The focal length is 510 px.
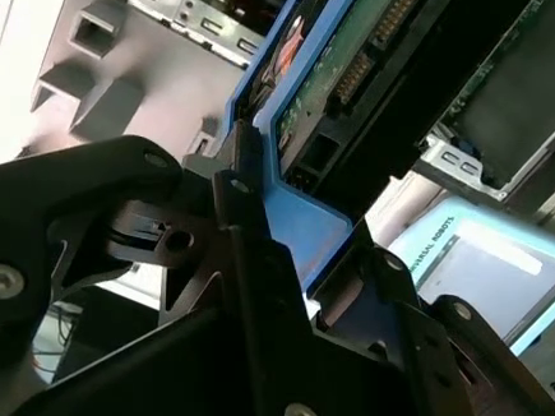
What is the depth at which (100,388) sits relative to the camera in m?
0.062

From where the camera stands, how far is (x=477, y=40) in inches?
4.61

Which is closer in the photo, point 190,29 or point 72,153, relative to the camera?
point 72,153

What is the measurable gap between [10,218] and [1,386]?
25mm

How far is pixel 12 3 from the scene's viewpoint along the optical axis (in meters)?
0.417

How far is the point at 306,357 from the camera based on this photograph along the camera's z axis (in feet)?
0.250

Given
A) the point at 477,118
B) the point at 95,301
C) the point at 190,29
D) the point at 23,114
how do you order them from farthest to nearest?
the point at 95,301 > the point at 23,114 > the point at 477,118 > the point at 190,29

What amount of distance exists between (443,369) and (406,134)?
0.198 ft

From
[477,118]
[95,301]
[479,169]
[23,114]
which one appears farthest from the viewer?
[95,301]

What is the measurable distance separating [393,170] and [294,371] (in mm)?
75

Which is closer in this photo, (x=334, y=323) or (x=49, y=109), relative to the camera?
(x=334, y=323)

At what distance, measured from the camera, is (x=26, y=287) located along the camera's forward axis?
6.7cm

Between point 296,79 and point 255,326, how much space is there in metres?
0.096

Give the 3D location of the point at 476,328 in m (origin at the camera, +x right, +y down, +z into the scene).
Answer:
(0.045, 0.028, 0.117)

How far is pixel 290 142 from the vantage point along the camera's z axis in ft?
0.468

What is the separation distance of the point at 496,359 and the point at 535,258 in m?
0.485

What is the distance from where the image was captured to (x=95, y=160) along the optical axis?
98 mm

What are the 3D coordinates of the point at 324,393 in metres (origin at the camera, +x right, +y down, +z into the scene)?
(0.007, 0.027, 0.072)

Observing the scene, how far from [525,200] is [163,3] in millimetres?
254

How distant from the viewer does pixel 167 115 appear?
0.465 m

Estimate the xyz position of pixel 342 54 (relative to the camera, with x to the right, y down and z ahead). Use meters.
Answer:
(0.017, -0.040, 0.132)

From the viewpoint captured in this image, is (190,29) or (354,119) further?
(190,29)

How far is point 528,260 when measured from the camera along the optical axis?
54.2 centimetres
